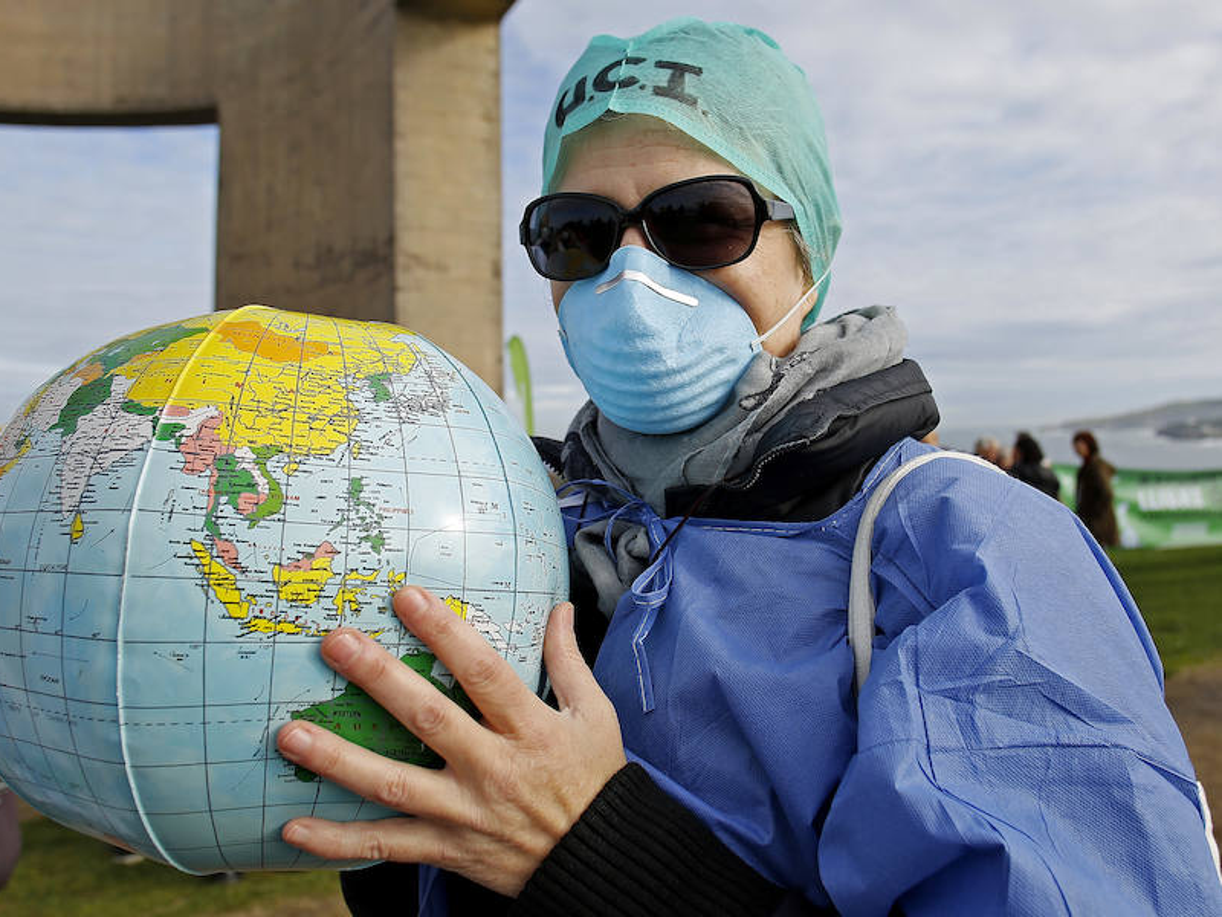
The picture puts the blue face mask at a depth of 62.4 cm.
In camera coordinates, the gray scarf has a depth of 62.7 cm.
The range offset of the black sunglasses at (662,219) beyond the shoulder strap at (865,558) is 8.4 cm.
